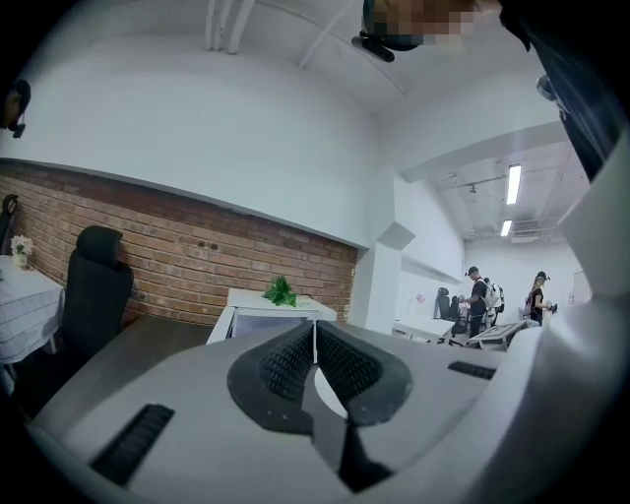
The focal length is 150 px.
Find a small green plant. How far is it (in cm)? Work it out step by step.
Position in the image: (281, 291)
Endpoints: (269, 284), (297, 302)
Size in pixels = √((297 - 269)² + (302 - 284)²) = 33 px
Physical size ≈ 14.3 cm
Depth = focal length · physical size / size in pixels = 150 · 14.3 / 33 = 65.0 cm
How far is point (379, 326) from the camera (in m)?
1.12
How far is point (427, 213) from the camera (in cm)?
200.5
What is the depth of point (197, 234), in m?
0.67
